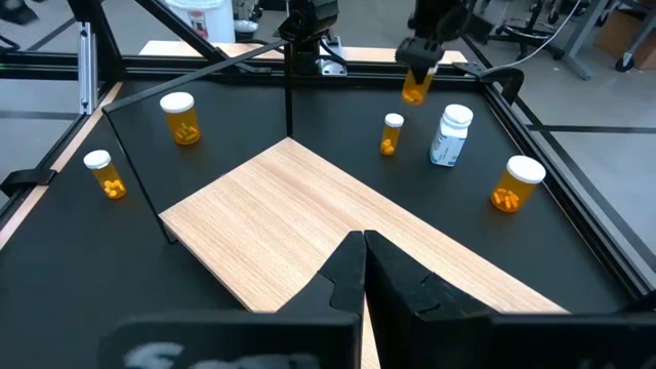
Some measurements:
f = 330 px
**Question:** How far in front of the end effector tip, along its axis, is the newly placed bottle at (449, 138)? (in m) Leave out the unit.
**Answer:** 0.373

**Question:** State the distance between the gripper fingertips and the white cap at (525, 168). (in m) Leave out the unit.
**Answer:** 0.388

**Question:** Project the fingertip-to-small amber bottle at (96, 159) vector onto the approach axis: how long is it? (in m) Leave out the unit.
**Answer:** 0.280

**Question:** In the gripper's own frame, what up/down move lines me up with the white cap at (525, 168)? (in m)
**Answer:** 0.070 down

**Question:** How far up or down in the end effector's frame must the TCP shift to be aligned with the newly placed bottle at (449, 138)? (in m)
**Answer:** 0.048 down

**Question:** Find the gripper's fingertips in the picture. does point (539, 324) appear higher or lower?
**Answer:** lower

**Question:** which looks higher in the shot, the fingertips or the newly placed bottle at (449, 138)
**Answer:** the newly placed bottle at (449, 138)

